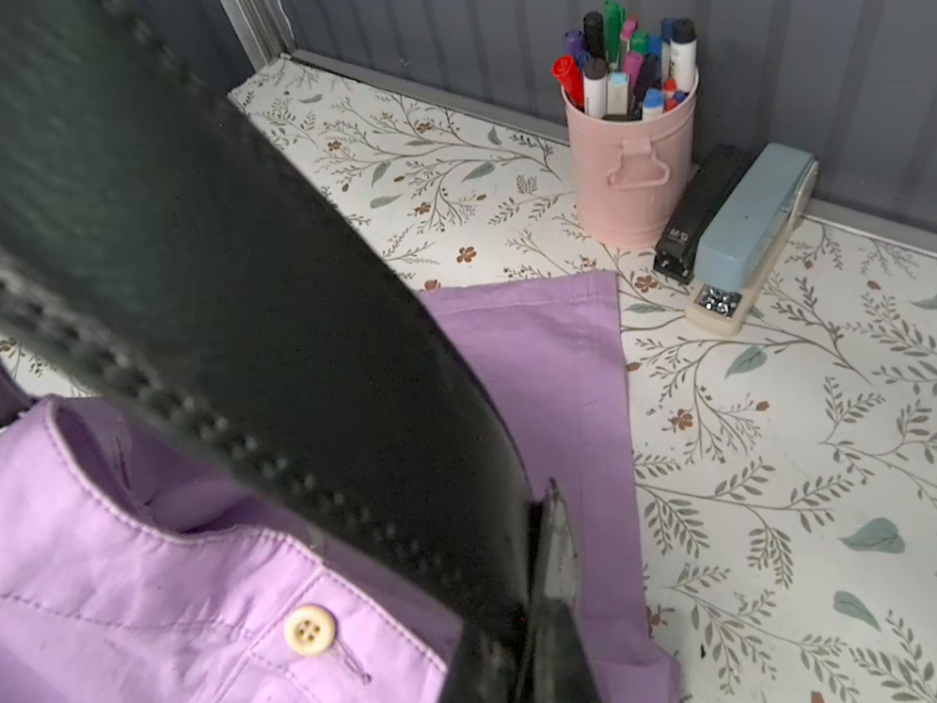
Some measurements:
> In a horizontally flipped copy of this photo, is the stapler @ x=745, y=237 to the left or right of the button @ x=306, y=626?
left
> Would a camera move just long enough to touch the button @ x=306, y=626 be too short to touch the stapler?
yes
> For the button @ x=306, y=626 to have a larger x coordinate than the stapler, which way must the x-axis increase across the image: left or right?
left
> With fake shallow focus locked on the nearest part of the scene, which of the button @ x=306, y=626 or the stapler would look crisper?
the button
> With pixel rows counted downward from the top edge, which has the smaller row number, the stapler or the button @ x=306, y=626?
the stapler
